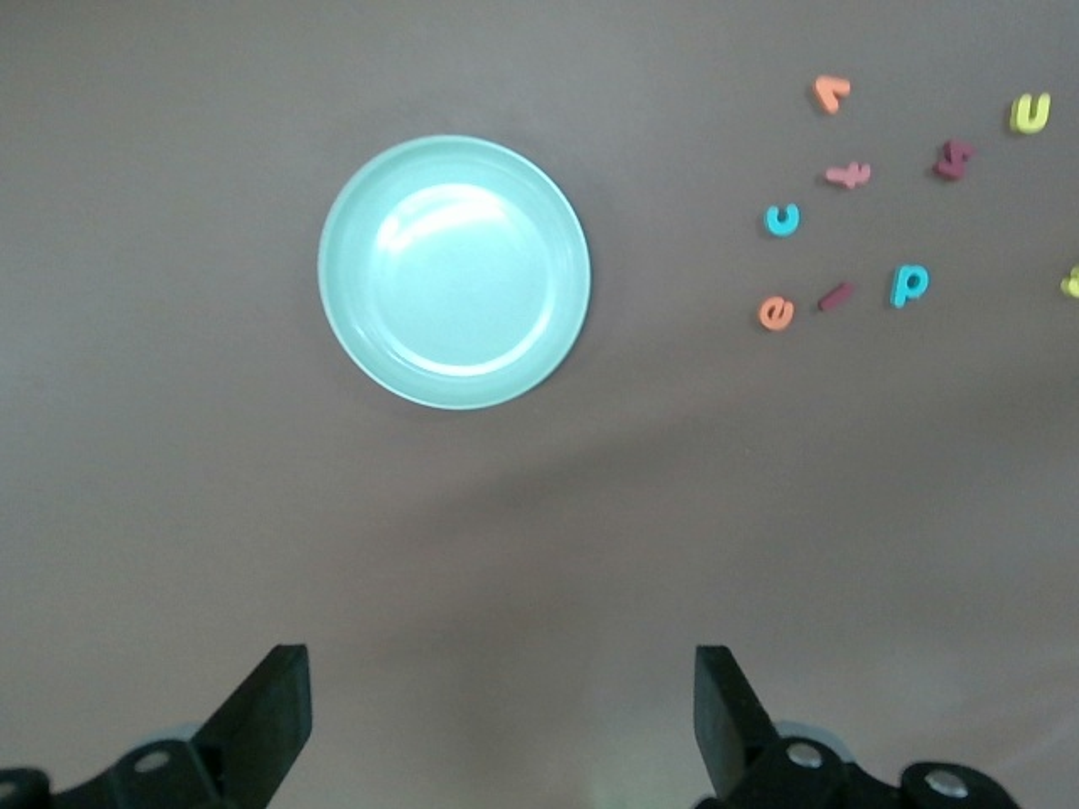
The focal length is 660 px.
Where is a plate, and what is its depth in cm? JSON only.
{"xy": [456, 277], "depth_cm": 49.8}
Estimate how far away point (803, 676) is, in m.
0.596
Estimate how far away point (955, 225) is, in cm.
50.6
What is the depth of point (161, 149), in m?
0.474
